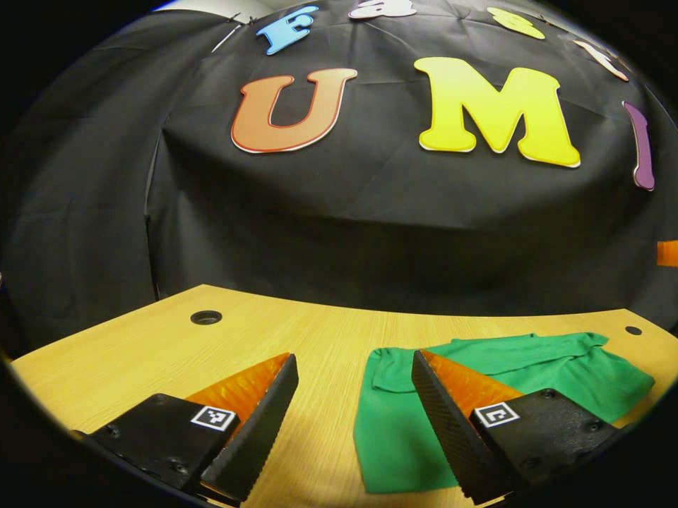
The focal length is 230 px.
1. Camera distance of point (504, 190) in inches?
Estimated at 13.2 in.
2. Camera distance of point (289, 145) in inches?
Estimated at 16.1 in.
3. Camera distance of point (470, 141) in inches?
Estimated at 13.5 in.
4. Camera distance of point (316, 124) in inches?
Estimated at 15.4 in.
5. Camera distance of point (460, 293) in inches?
Estimated at 15.9 in.
6. Camera distance of point (281, 182) in inches?
Estimated at 16.7 in.
7. Estimate the real-world distance between point (357, 95) and point (504, 190). Answer in inches.
About 14.7 in, straight-line.
